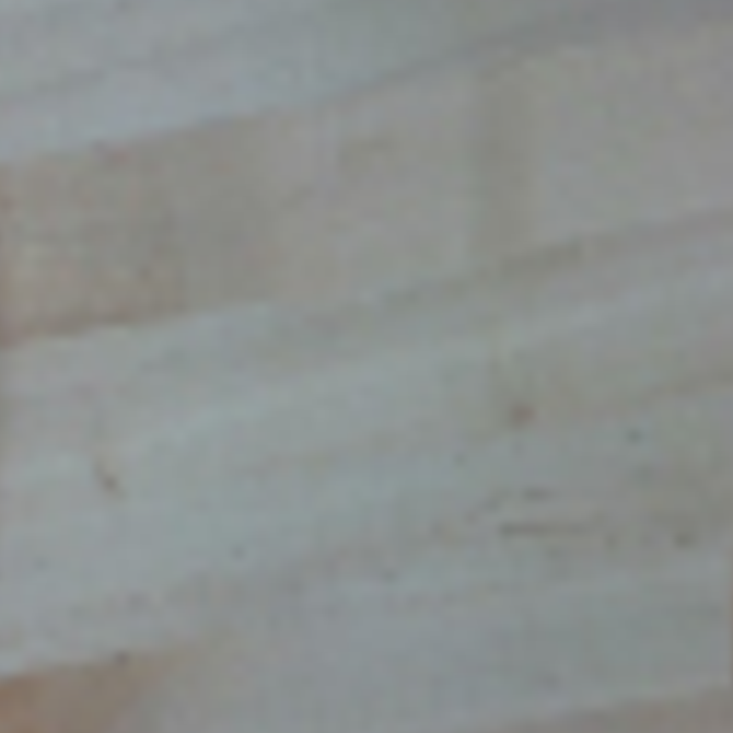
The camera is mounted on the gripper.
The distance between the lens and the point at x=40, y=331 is 0.357 meters.
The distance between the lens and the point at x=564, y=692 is 0.386 meters.
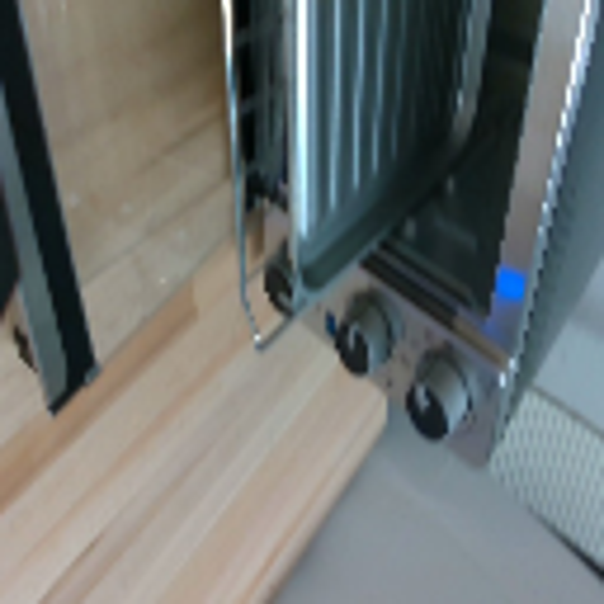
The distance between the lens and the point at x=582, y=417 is 0.712 meters.
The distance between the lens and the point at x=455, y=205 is 0.404 meters.
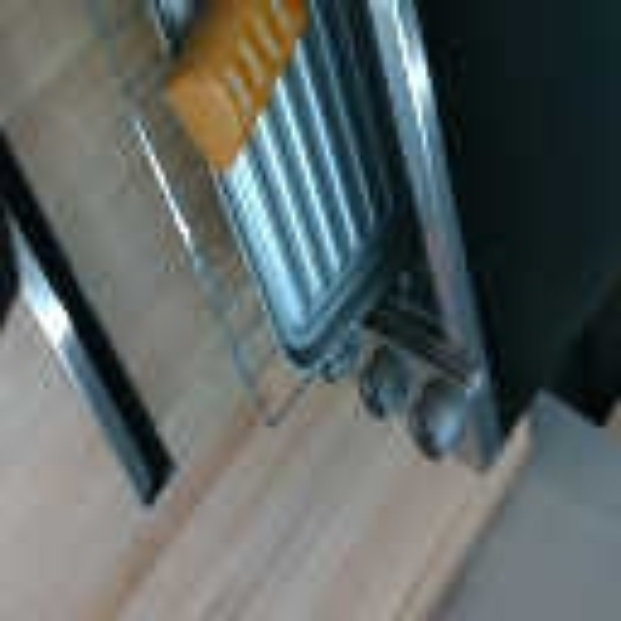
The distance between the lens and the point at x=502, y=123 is 0.383 meters.
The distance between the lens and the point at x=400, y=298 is 0.471 meters.
